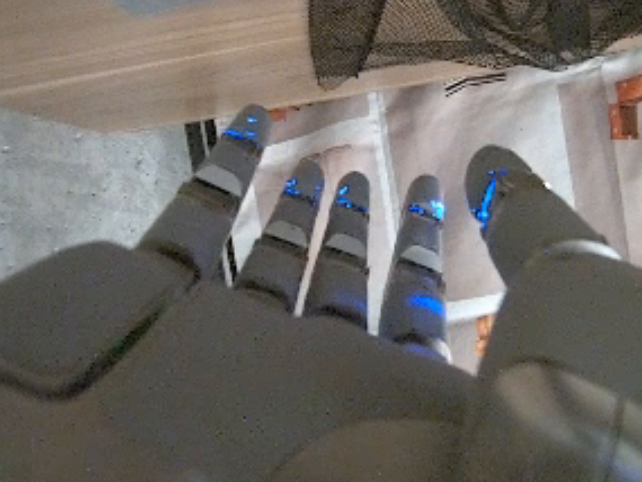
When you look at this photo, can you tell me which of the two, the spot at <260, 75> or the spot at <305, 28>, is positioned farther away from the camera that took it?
spot at <260, 75>
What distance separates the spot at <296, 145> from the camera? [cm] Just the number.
57
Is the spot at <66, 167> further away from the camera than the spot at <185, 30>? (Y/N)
Y
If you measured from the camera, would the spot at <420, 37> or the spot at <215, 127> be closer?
spot at <420, 37>
